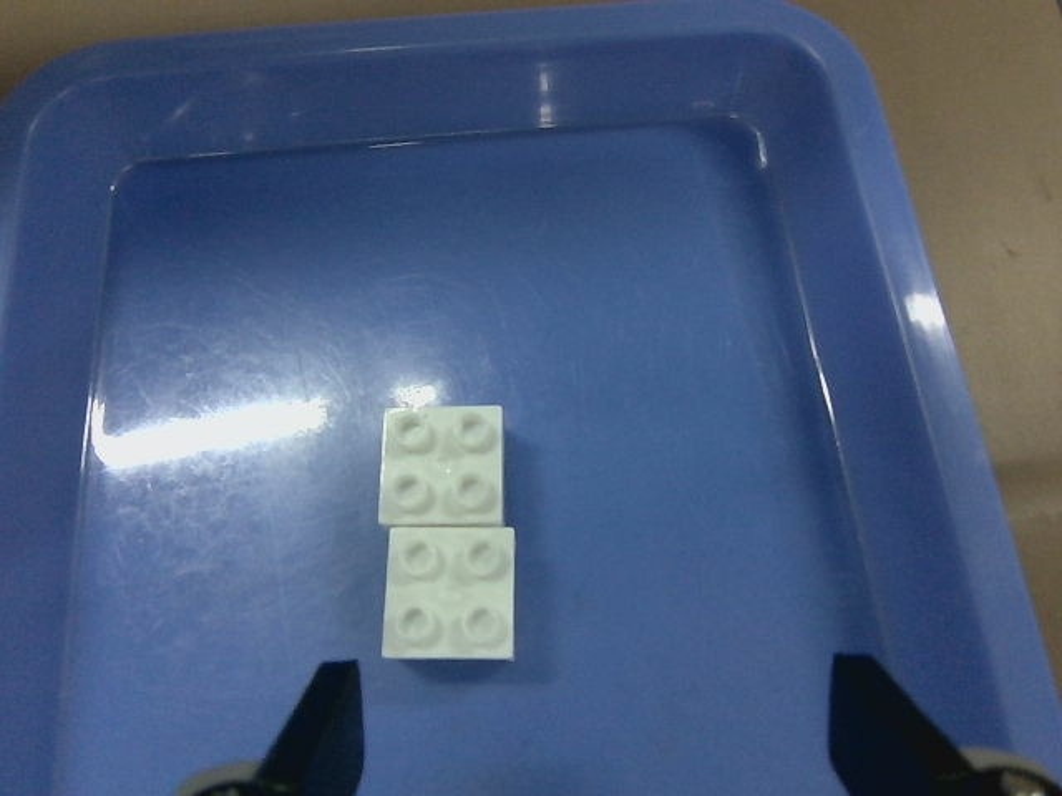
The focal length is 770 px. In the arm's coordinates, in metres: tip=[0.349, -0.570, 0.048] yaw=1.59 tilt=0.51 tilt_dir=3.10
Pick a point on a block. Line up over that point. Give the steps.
Block: pixel (448, 601)
Going straight down, the gripper lands at: (575, 685)
Gap right in the picture ≈ -0.032 m
Gap up in the picture ≈ 0.019 m
Picture right, in the arm's axes = (cos(yaw), sin(yaw)) = (cos(1.59), sin(1.59)) = (-0.019, 1.000)
Picture up, in the arm's axes = (-sin(yaw), cos(yaw)) = (-1.000, -0.019)
Move = gap right × picture right + gap up × picture up = -0.032 × (-0.019, 1.000) + 0.019 × (-1.000, -0.019) = (-0.018, -0.032) m
Target = tip + move = (0.349, -0.570) + (-0.018, -0.032) = (0.331, -0.602) m
Length of the move = √((-0.018)² + (-0.032)²) = 0.037 m
Lined up to begin with (within 0.02 m)? 0.037 ≥ 0.02, so no
